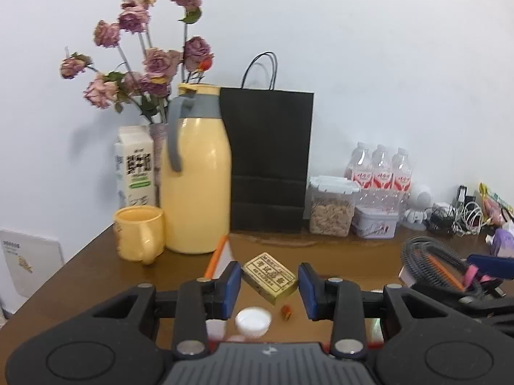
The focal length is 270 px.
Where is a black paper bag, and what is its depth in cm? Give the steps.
Position in the image: (267, 124)
Edge pixels: (261, 230), (267, 90)
Size in the image = √((267 - 261)² + (230 - 90)²) = 140 px
True size ≈ 32.8 cm
Distance from the camera = focal length × true size / size in the image = 270 × 32.8 / 140 = 63.3 cm
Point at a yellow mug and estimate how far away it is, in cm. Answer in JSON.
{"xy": [138, 225], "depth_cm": 42.1}
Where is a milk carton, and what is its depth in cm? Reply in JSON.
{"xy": [134, 147], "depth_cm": 51.8}
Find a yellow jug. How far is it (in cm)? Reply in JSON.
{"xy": [195, 187], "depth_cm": 46.9}
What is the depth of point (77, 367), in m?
0.04
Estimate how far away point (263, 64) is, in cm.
64.6
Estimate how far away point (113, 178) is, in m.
0.71
